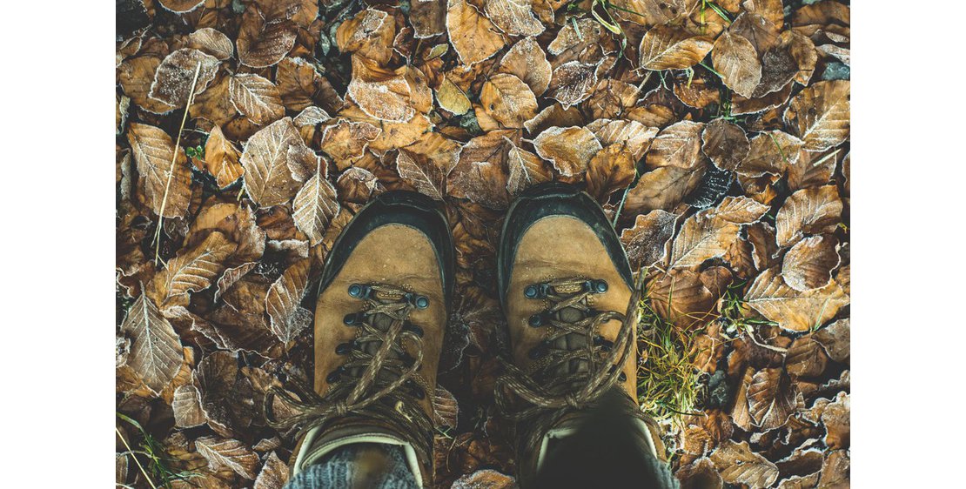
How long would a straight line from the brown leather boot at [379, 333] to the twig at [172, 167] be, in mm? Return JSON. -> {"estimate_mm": 213}
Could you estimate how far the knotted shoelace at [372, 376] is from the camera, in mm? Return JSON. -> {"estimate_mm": 467}
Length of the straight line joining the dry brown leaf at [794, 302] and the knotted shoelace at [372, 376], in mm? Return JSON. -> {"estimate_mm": 348}
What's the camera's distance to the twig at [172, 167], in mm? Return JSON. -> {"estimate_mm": 528}
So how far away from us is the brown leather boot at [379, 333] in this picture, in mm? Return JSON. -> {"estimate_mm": 516}
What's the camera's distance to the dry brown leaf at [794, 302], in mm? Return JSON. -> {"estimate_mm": 545}
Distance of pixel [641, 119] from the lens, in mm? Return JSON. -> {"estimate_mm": 536}
